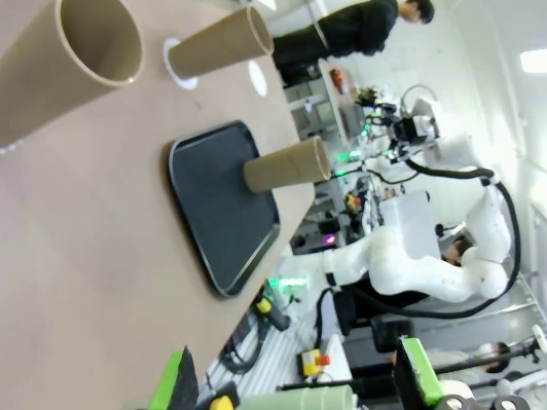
(1) Which is closer to where the photo was taken from, point column 271, row 46 or point column 321, row 327? Tell me briefly.
Solution: Closer: point column 271, row 46
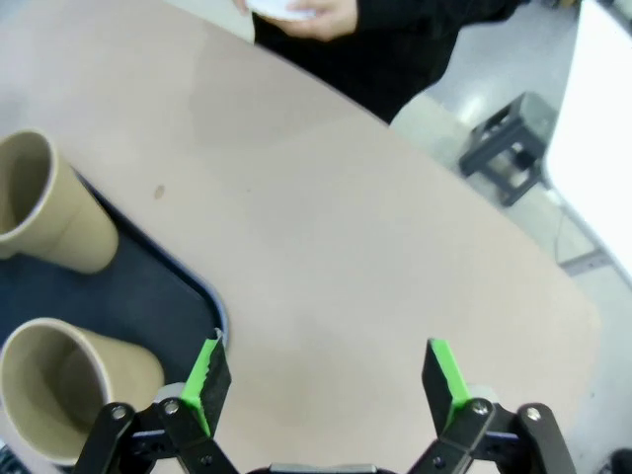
(2) Which is closer to where the photo was taken from, point column 602, row 276 or point column 451, row 273? Tell me briefly.
Solution: Closer: point column 451, row 273
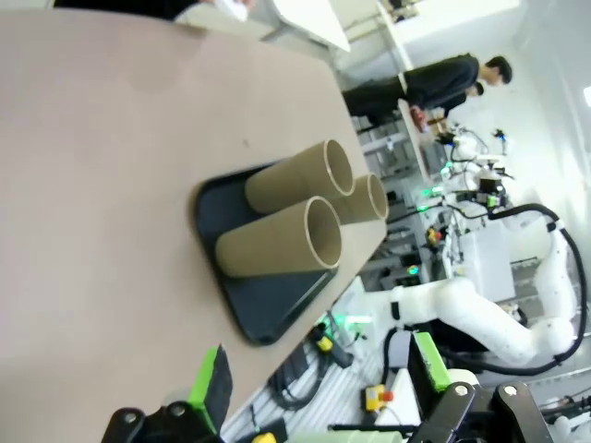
(3) Which is closer to where the photo was taken from, point column 56, row 83 or point column 380, row 30? Tell me briefly.
Solution: Closer: point column 56, row 83
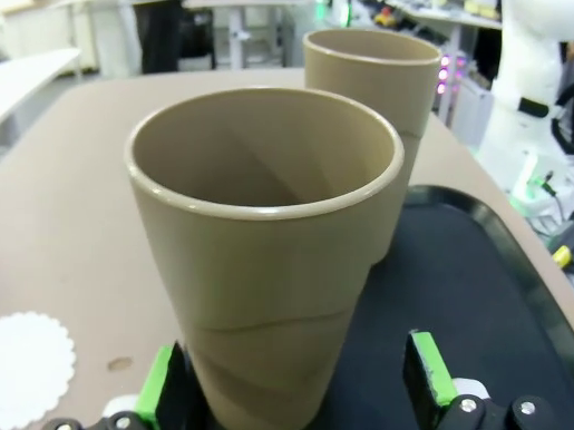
(4) Which is closer to where the photo was taken from, point column 378, row 35 or point column 542, row 413? Tell me briefly.
Solution: Closer: point column 542, row 413
